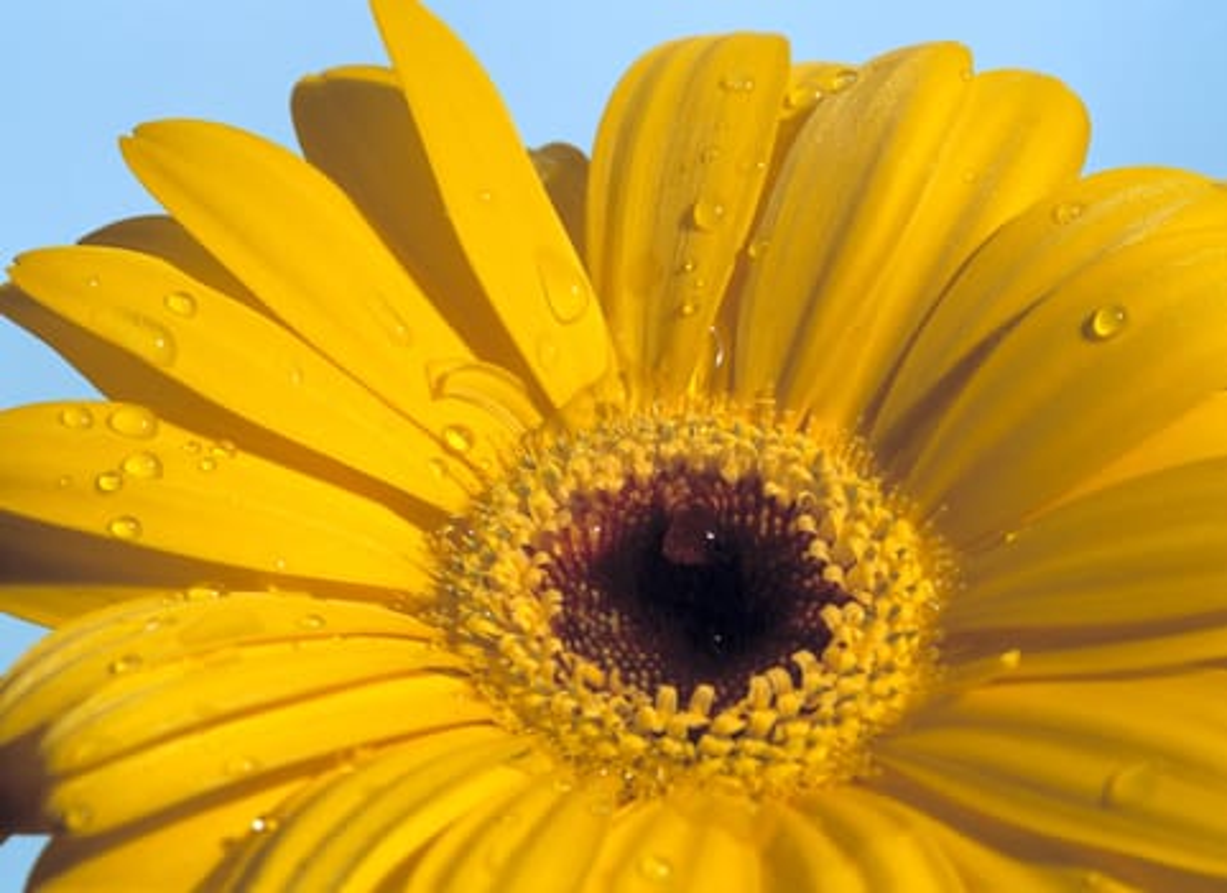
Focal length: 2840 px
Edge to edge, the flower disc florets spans 32 mm.
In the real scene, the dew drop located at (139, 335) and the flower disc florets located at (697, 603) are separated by 39 mm, point to point.
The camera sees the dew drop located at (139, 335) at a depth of 173 mm.
